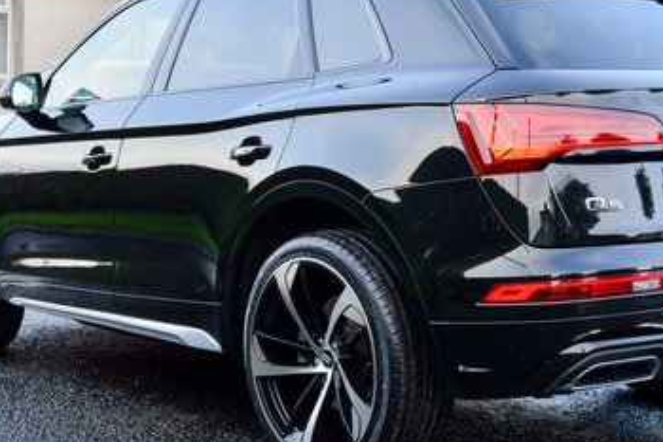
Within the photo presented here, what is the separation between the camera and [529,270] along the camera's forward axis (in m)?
2.97

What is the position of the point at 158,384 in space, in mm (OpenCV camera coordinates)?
(-779, 734, 4990)

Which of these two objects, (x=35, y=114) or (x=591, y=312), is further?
(x=35, y=114)

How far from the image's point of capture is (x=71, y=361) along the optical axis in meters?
5.52

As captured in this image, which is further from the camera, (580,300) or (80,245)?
(80,245)

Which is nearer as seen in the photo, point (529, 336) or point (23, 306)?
point (529, 336)

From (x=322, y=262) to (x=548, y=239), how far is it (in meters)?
0.79

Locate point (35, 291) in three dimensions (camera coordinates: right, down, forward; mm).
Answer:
(-1331, 315, 5010)

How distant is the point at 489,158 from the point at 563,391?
27.0 inches

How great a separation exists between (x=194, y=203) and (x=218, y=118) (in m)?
0.32

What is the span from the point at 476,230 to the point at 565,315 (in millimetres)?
340

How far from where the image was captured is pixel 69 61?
5214mm

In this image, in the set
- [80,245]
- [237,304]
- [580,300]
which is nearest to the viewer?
[580,300]

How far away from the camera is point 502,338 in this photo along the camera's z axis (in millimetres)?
3020

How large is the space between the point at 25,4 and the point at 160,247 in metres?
17.1

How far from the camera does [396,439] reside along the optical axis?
328 cm

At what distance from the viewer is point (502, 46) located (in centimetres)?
322

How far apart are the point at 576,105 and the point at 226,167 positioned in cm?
133

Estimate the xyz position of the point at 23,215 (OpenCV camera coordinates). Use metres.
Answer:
(-1.39, -0.03, 5.04)

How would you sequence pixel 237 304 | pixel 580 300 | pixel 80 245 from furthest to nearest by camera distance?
pixel 80 245
pixel 237 304
pixel 580 300

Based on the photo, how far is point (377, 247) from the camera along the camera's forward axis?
3.37m

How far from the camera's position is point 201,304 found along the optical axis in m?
4.02

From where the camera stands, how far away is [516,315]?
9.79 feet
